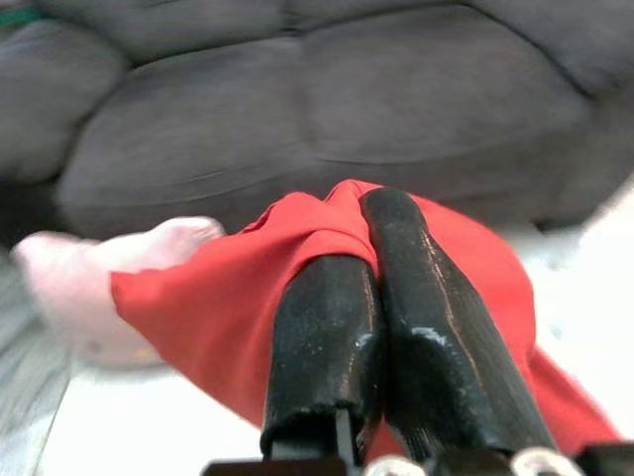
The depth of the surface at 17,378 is 916 mm.
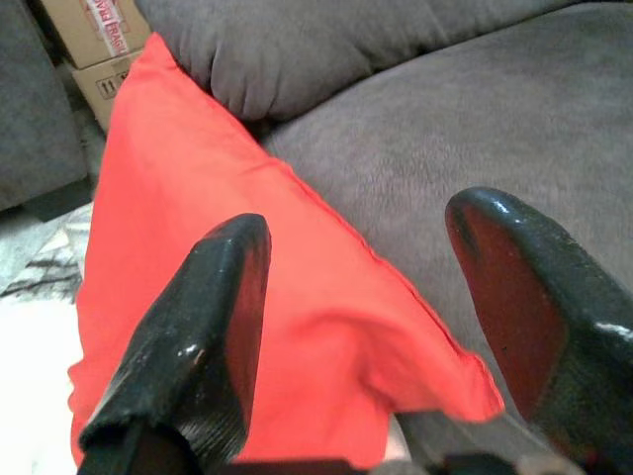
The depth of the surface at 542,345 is 66 mm.
